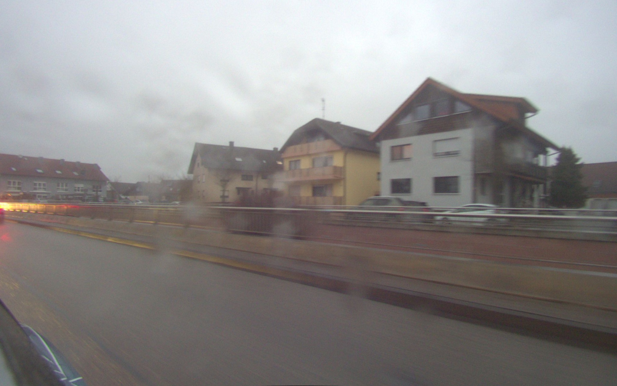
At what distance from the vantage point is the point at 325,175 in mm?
30426

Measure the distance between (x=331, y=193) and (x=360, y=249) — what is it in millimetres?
16645

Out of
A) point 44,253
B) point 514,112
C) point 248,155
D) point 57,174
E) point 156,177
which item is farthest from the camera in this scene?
point 57,174

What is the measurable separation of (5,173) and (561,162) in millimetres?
97016

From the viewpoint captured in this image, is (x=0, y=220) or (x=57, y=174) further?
(x=57, y=174)

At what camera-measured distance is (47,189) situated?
2842 inches

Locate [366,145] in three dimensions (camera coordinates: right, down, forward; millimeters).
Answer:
(6669, -4825, 34172)

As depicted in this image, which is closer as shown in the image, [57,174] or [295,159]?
[295,159]

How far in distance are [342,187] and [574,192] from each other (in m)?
30.6

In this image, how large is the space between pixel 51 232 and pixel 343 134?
1008 inches

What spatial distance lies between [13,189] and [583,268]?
89.7m

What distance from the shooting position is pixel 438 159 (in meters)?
23.9

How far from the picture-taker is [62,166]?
7836 cm

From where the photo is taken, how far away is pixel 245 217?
27.6 ft

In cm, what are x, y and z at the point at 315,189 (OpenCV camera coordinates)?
(120, -21, 3407)

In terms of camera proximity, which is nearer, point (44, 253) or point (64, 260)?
point (64, 260)

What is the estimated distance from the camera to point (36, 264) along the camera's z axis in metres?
7.24

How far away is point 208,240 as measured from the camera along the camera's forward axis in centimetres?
876

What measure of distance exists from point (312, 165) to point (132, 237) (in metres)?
23.9

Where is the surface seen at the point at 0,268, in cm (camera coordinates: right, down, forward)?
(-662, 162, 699)

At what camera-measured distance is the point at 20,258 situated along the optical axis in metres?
8.32

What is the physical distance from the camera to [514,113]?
24.3 m

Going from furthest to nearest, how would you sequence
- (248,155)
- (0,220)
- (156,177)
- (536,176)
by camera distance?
(248,155), (156,177), (536,176), (0,220)
